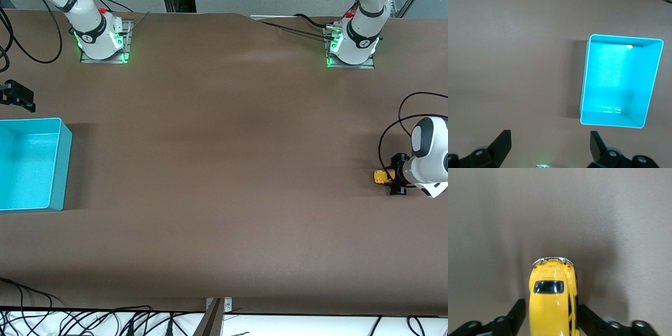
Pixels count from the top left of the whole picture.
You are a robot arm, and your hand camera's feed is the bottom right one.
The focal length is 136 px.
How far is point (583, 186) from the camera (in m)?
0.13
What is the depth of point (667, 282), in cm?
12.3
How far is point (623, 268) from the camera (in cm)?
13.0
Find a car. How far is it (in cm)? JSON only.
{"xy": [551, 290], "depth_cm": 11.5}
